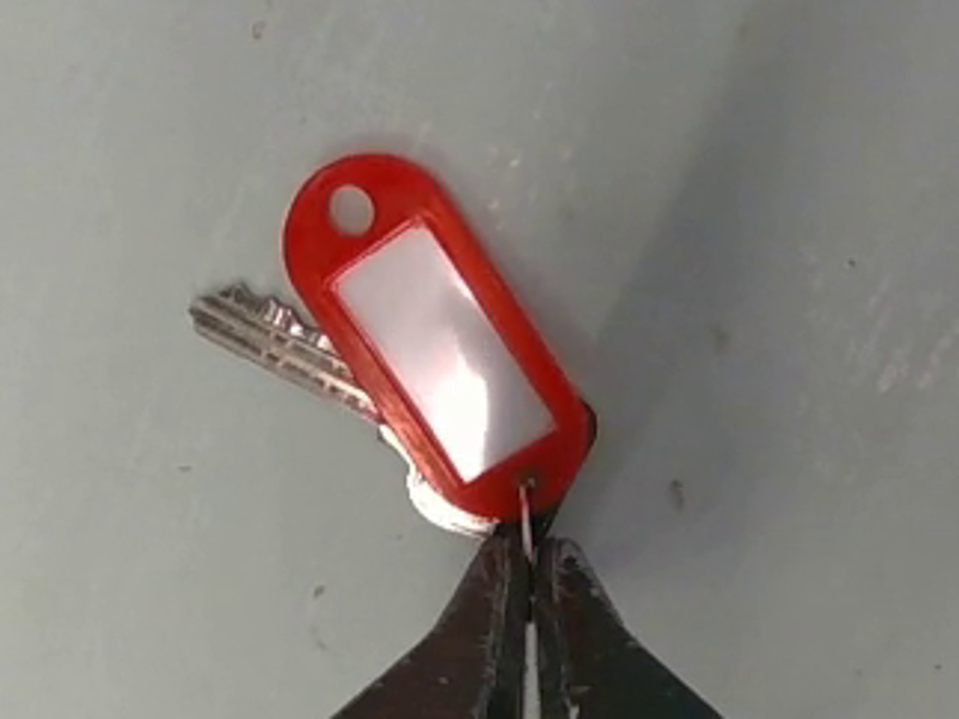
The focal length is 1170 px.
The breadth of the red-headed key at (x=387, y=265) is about 0.022 meters.
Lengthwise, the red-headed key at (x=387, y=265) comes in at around 0.050 meters.
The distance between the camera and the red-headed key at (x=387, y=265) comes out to 0.141 meters.
